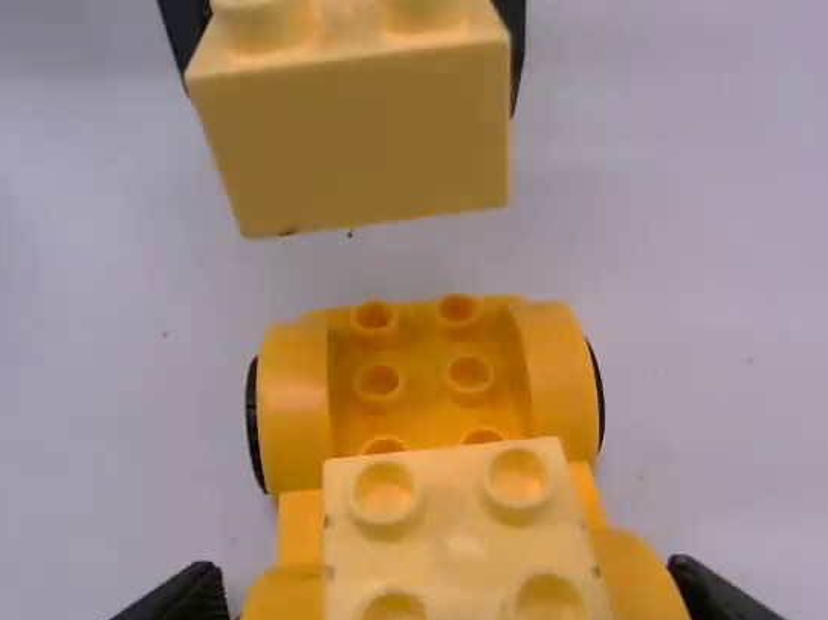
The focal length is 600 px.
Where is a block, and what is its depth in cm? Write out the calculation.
Pixel: (352, 113)
Endpoints: (200, 118), (507, 118)
Size in the image = 507 - 200 = 307 px
True size ~ 3.2 cm
Depth = focal length * true size / size in the image = 600 * 3.2 / 307 = 6.3 cm
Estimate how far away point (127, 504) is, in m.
0.119
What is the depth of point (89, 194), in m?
0.187
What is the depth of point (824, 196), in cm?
18.6
